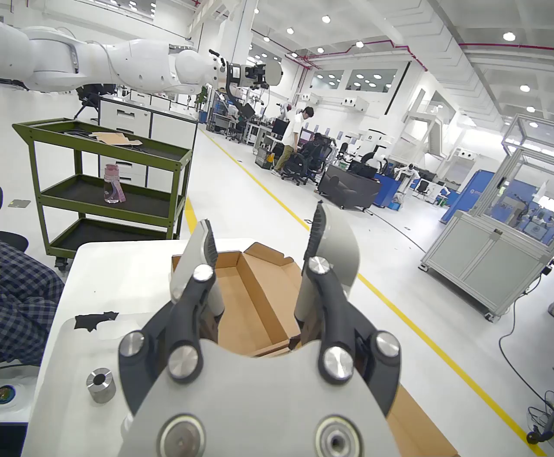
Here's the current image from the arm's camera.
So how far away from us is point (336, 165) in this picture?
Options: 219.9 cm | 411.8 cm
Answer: 411.8 cm
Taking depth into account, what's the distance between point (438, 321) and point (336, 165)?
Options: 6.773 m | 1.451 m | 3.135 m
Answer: 3.135 m
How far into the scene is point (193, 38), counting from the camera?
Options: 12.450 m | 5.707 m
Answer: 5.707 m
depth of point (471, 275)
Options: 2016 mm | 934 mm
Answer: 2016 mm
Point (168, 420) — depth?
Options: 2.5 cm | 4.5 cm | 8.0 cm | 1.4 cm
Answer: 4.5 cm
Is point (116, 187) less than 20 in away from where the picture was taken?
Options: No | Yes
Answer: No
